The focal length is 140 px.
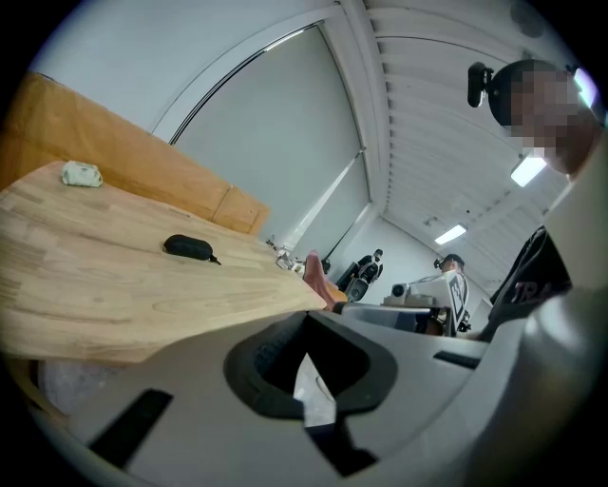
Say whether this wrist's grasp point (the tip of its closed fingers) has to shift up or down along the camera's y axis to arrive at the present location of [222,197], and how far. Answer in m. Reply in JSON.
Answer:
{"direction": "up", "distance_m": 0.320}

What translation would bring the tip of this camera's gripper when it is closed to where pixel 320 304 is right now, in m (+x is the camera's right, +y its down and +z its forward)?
(0.081, 0.303, 0.641)

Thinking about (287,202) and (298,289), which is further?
(287,202)

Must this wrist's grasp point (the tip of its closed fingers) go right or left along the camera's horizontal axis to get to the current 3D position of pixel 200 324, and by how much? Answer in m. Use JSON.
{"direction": "left", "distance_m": 0.234}

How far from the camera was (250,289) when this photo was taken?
0.49 meters

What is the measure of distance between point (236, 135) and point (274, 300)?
1.01 m

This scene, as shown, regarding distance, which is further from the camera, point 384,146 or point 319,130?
point 384,146

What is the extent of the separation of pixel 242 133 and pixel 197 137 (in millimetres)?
301

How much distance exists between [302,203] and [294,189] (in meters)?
0.24

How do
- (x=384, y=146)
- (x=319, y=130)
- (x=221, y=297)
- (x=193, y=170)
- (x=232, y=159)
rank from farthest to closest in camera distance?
(x=384, y=146)
(x=319, y=130)
(x=232, y=159)
(x=193, y=170)
(x=221, y=297)

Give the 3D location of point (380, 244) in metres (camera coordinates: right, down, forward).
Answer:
(2.056, 0.109, 3.599)

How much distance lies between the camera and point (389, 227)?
366.2 centimetres

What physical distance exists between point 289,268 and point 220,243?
1.511 feet

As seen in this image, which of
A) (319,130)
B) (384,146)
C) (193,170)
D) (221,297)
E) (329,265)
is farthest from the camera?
(329,265)

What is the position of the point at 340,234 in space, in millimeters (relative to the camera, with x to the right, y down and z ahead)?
(794, -142, 3086)

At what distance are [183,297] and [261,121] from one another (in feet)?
3.69

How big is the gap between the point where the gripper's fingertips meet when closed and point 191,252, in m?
0.46

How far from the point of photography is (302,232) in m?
1.91

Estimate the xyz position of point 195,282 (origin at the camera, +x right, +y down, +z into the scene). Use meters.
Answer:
(-0.305, 0.118, 0.334)

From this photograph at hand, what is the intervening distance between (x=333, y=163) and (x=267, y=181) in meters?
0.93

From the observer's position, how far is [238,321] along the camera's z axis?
1.070 ft

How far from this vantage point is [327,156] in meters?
1.48

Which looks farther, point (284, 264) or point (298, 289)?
point (284, 264)

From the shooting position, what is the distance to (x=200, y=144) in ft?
2.12

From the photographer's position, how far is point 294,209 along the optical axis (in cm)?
161.5

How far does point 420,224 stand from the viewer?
297.8 cm

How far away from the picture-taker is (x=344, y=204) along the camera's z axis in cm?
241.3
